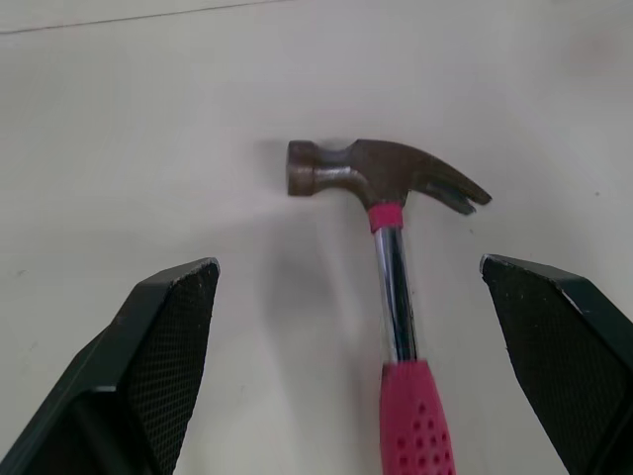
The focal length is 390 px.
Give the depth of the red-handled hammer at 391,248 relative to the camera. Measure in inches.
5.2 in from the camera.

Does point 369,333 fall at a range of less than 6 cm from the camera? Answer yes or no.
No

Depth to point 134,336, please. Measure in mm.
Somewhere near 62 mm.

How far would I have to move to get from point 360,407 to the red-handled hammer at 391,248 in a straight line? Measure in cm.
approx 5.2 cm

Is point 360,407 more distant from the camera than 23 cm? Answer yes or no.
No

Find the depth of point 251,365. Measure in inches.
The camera is 4.7 in from point 251,365.

